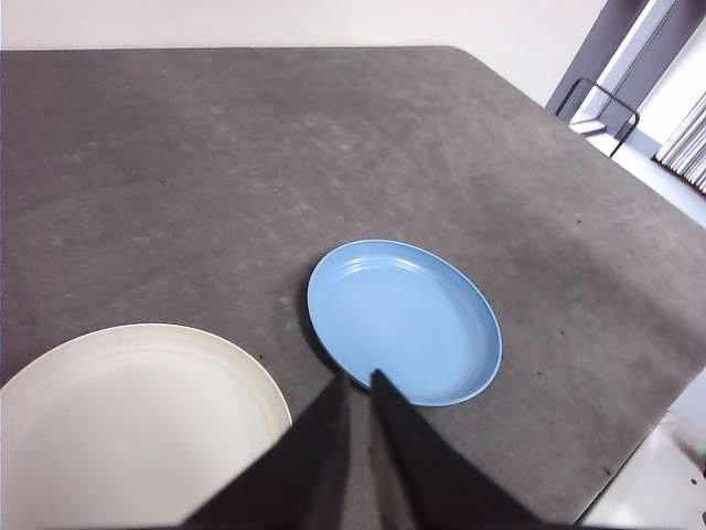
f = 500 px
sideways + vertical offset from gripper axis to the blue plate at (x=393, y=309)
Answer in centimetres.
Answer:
right by 3.2, then down by 15.1
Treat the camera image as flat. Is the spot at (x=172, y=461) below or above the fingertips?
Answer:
below
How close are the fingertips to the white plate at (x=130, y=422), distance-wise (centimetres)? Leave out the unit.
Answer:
30.3
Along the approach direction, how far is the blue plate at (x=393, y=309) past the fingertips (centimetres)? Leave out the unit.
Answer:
36.0
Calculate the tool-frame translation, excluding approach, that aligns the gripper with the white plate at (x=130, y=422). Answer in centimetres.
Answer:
left by 16.7, then down by 16.1
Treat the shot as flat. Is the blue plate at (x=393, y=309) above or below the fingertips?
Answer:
above
